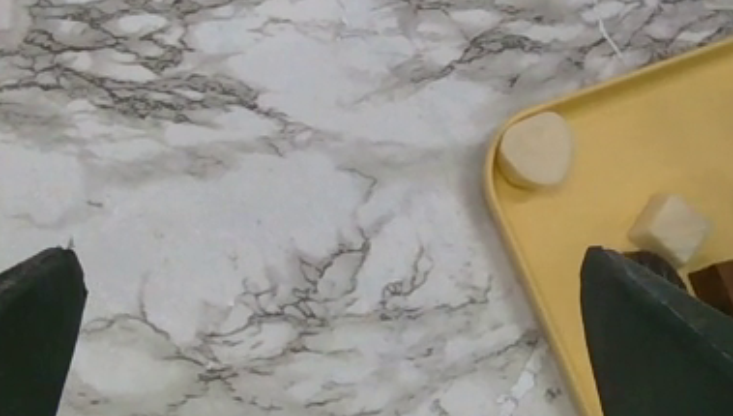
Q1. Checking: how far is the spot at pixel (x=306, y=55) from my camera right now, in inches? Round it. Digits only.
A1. 15

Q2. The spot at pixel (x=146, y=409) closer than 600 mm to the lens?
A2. yes

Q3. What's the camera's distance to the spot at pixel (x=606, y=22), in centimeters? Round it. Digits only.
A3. 40

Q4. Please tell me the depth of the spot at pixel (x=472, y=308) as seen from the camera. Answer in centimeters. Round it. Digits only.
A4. 36

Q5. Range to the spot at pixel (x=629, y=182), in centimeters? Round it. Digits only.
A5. 38

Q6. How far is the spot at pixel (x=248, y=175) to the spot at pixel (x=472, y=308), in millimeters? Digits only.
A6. 110

